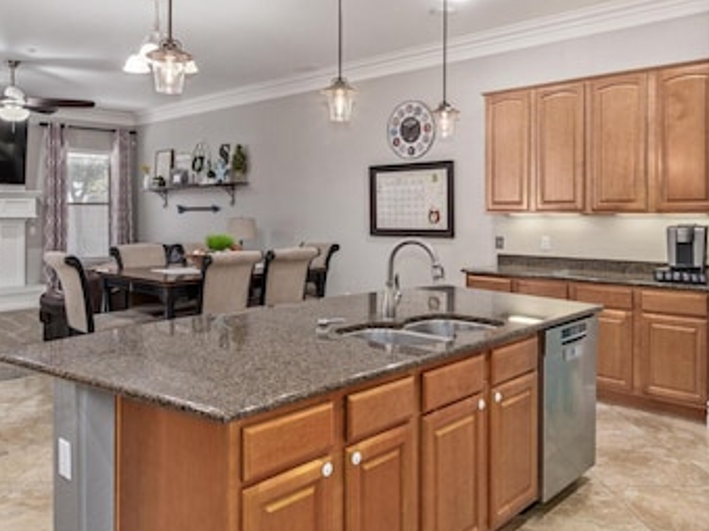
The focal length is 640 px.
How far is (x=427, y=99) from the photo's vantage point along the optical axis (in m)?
6.00

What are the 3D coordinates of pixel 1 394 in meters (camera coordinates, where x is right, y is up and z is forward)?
(-2.59, -0.93, 4.67)

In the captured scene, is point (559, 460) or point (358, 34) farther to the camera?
point (358, 34)

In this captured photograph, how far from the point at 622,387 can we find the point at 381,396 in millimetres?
3053

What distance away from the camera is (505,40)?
538 cm

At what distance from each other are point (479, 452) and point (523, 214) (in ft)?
10.4

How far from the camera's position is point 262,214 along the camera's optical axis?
7.75 m

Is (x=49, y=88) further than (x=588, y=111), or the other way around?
(x=49, y=88)

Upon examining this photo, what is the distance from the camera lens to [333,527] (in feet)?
6.21

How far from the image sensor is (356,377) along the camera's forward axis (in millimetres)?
1890

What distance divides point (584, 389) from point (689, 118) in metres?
2.20

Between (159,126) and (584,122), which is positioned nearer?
(584,122)

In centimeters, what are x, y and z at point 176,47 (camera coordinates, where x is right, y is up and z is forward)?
(-69, 85, 238)

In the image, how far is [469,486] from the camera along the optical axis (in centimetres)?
247

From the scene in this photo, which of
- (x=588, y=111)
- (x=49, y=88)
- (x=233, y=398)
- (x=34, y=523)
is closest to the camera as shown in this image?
(x=233, y=398)

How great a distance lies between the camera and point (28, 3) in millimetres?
4461

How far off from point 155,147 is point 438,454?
26.3 ft

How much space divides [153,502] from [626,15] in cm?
461

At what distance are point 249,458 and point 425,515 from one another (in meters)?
0.87

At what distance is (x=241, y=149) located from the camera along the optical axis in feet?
25.7

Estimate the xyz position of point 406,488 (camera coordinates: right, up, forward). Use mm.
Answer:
(165, -714, 2166)

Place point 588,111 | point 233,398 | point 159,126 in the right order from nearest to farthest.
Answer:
point 233,398 < point 588,111 < point 159,126

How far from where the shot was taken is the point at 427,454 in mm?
2246
